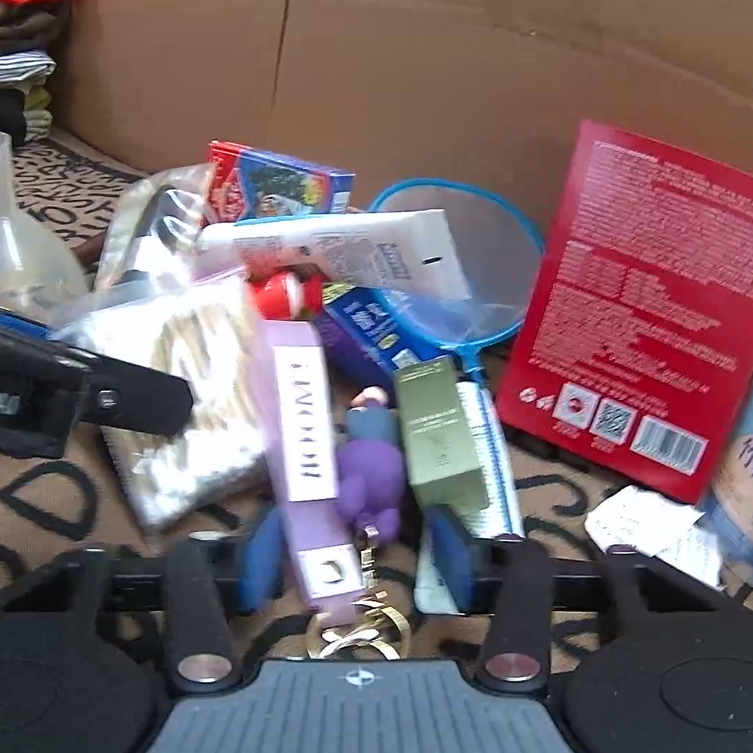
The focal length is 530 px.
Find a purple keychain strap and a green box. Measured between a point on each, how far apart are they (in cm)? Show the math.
Purple keychain strap: at (296, 405), depth ≈ 16.2 cm
Green box: at (444, 468), depth ≈ 16.0 cm
Gap in the image plane ≈ 5.0 cm
Depth gap = 16.2 - 16.0 = 0.2 cm
Distance = √(gap in the image plane² + depth gap²) = √(5.0² + 0.2²) = 5.0 cm
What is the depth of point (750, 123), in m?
0.17
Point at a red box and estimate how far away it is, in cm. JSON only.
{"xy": [639, 342], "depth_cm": 18.8}
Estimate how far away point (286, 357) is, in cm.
16.6
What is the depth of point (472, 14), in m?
0.22
